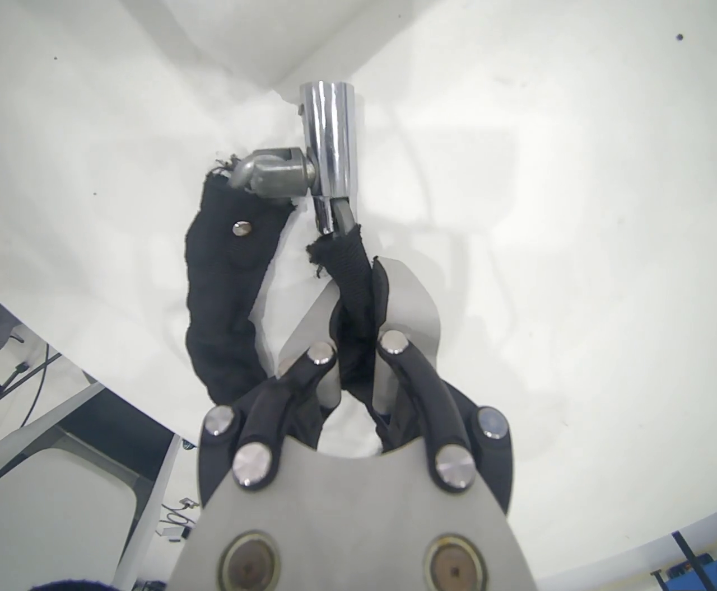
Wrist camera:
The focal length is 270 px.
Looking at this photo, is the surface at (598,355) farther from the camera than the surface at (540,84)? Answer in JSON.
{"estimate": true}

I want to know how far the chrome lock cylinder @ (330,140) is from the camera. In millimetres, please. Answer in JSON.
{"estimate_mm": 86}

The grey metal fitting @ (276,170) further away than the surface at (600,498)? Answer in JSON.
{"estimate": false}

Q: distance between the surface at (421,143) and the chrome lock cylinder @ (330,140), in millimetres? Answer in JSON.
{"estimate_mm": 39}

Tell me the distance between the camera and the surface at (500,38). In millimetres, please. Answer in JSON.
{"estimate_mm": 87}

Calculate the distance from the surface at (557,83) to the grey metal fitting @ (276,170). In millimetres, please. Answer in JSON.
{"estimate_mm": 106}

